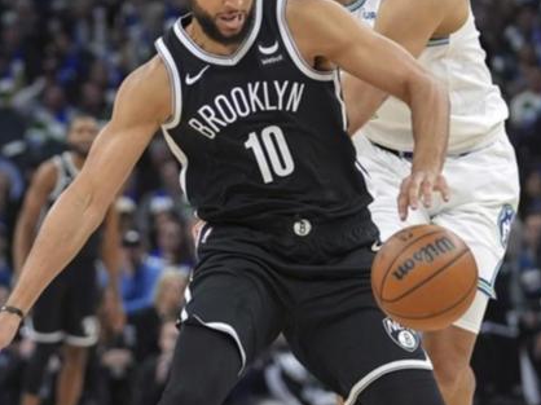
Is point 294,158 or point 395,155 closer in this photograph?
point 294,158

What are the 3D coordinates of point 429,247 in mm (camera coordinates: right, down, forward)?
(391, 112, 9260)

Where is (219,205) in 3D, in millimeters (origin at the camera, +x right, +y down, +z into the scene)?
(-134, 7, 9833)

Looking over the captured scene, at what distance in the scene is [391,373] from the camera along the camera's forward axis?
9.42 meters

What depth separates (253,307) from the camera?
31.3 ft

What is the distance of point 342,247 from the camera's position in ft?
32.1

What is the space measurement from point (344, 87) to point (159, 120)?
73 cm

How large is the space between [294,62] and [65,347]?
39.6 feet

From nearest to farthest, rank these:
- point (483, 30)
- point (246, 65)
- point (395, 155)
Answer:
1. point (246, 65)
2. point (395, 155)
3. point (483, 30)

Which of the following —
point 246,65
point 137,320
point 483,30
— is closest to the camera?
point 246,65

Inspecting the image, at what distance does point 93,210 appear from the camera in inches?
376

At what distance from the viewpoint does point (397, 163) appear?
11.4 metres

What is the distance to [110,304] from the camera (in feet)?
70.1

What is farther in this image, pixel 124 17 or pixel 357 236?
pixel 124 17

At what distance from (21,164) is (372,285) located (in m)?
25.2

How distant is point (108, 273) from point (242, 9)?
1200 centimetres

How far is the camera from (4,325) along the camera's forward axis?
358 inches

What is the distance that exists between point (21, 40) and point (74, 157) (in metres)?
20.3

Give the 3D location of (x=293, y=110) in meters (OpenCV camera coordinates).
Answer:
(0.06, -0.24, 9.66)

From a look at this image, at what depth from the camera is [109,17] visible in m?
42.0

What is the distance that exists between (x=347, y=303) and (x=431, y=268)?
0.53 meters

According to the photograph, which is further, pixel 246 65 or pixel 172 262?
pixel 172 262

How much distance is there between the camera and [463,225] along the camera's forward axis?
439 inches
